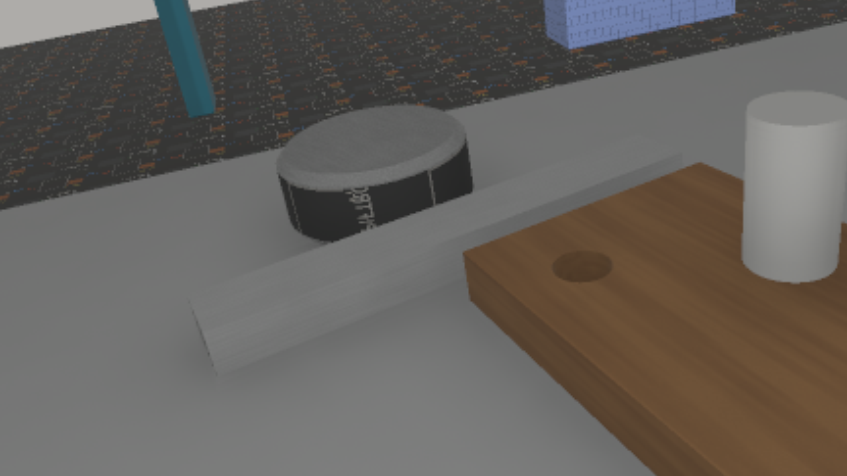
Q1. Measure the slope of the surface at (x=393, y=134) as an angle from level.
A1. 0 deg

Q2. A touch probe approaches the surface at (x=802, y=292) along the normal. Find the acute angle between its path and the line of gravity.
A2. 1 deg

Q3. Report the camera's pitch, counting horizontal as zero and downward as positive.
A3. 28 deg

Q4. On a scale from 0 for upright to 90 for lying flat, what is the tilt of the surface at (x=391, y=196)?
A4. 0 deg

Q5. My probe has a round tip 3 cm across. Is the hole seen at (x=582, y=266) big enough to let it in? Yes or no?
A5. No

